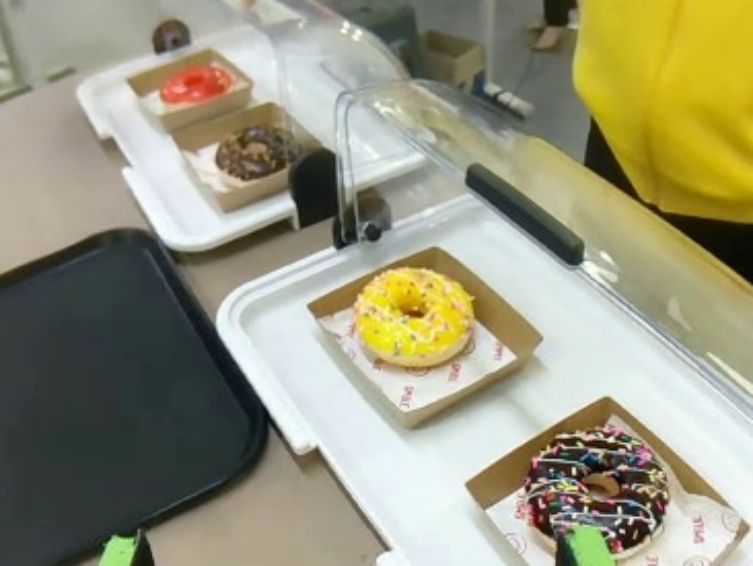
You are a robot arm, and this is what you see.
Supposing the image were spun a quarter turn four times, would the multicoloured-sprinkle donut @ (599, 478) lie to the right or left of the yellow donut @ (412, 313)?
Answer:
Right
If the yellow donut @ (412, 313) stays put and the multicoloured-sprinkle donut @ (599, 478) is nudged sideways toward it, is the multicoloured-sprinkle donut @ (599, 478) nudged left or right?
Answer:
Left
